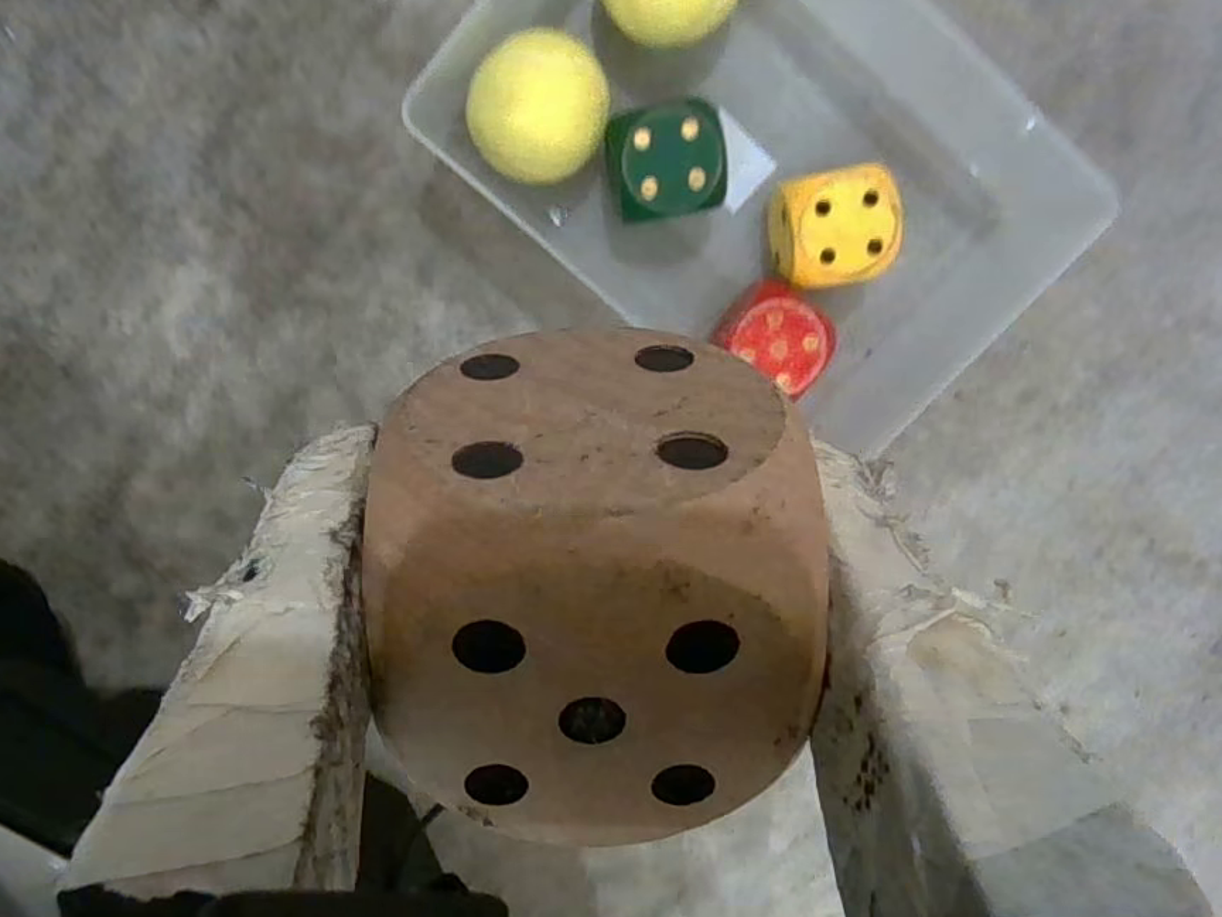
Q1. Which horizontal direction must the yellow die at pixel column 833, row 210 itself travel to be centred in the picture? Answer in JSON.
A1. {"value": "left"}

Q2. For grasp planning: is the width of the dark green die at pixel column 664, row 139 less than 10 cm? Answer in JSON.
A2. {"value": true}

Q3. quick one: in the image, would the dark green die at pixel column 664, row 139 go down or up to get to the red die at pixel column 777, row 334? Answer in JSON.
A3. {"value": "down"}

